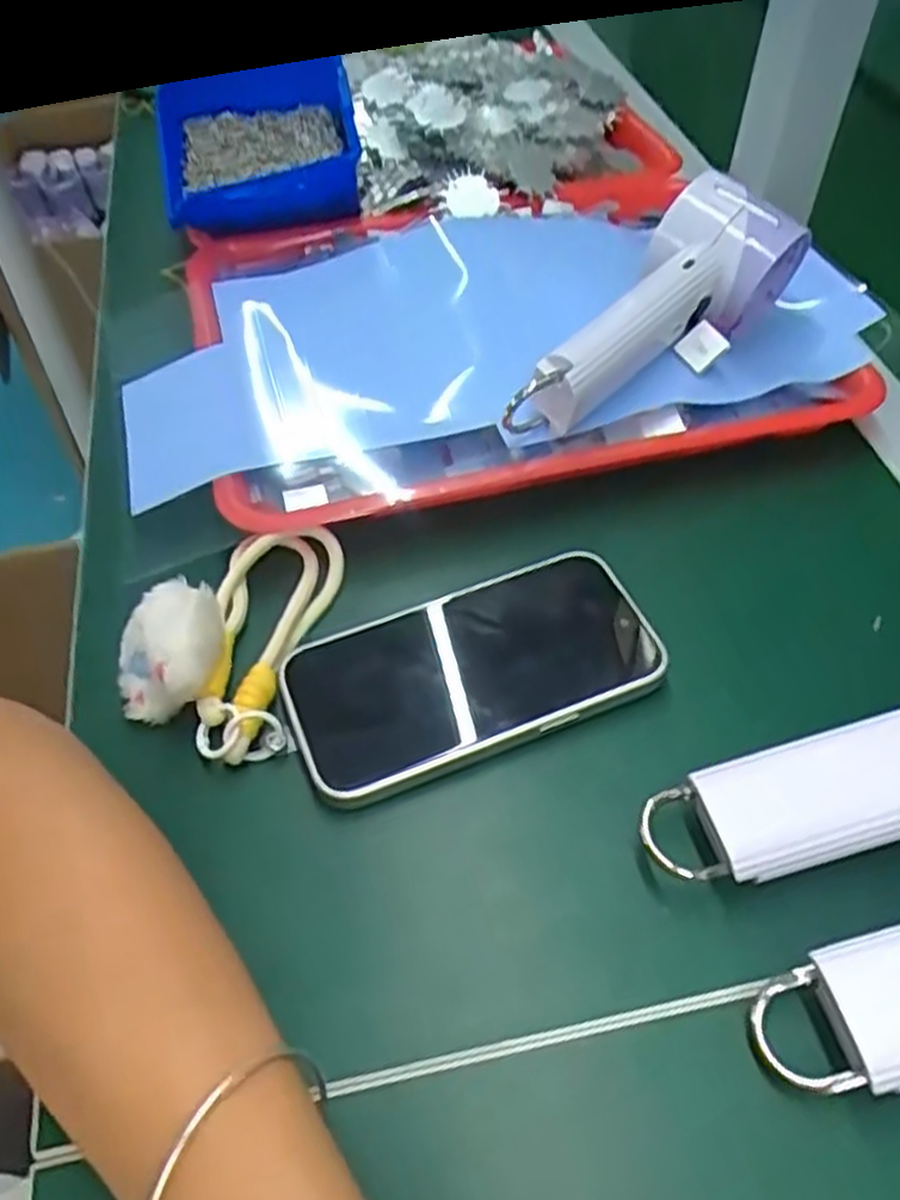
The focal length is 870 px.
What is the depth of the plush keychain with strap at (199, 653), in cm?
34.5
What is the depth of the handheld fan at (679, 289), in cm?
41.8
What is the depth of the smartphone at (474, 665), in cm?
34.8
